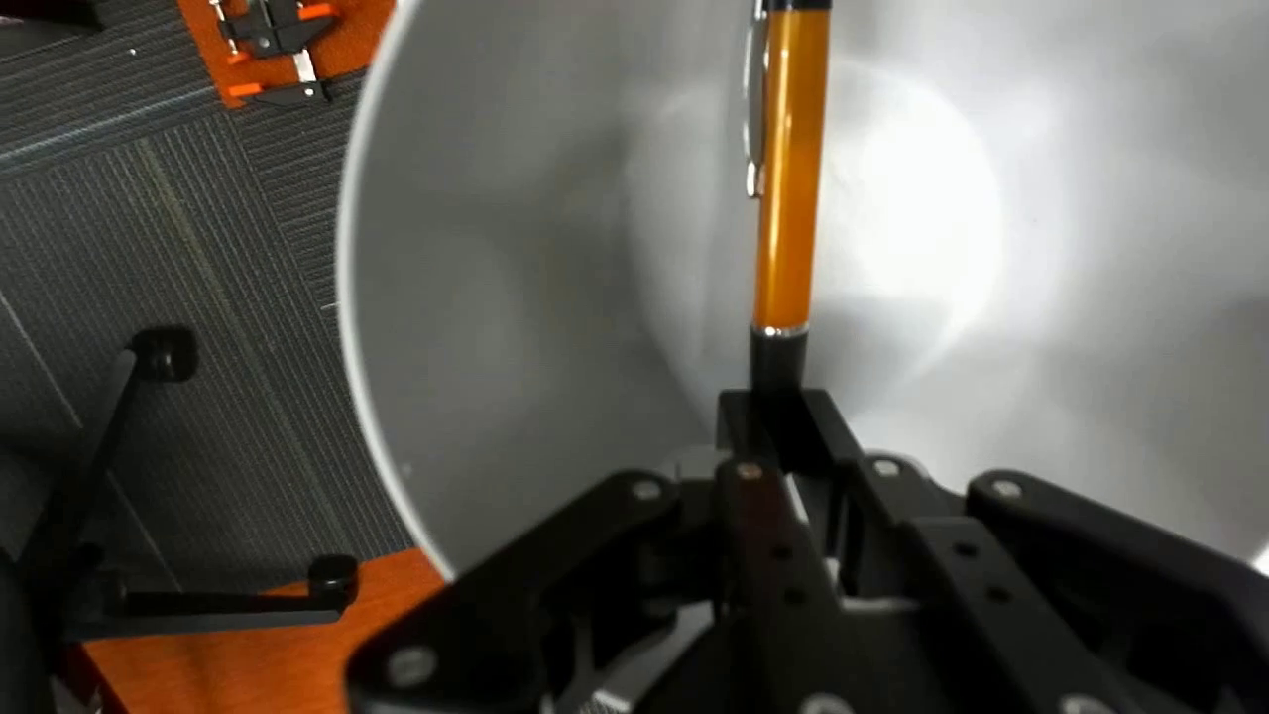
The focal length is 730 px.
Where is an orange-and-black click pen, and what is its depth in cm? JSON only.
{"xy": [790, 155], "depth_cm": 13.6}
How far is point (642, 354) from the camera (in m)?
0.178
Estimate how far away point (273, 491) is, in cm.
102.1
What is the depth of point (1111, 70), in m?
0.145
